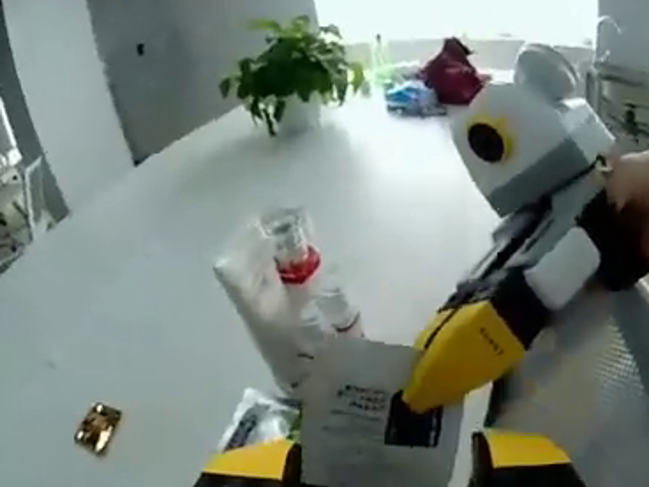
**Question:** From where the camera stands, is the potted plant @ (x=291, y=69) or the thin white packet @ (x=380, y=417) closer? Answer in a sentence.
**Answer:** Between the potted plant @ (x=291, y=69) and the thin white packet @ (x=380, y=417), the one closer to the camera is the thin white packet.

**Question:** From where the camera stands, is pixel (x=630, y=34) or the white worktop @ (x=145, y=304) closer? Answer in a sentence.
**Answer:** Between pixel (x=630, y=34) and the white worktop @ (x=145, y=304), the one closer to the camera is the white worktop @ (x=145, y=304).

**Question:** From where the camera stands, is pixel (x=630, y=191) or pixel (x=360, y=330) closer? Answer in a sentence.
**Answer:** Between pixel (x=630, y=191) and pixel (x=360, y=330), the one closer to the camera is pixel (x=630, y=191).

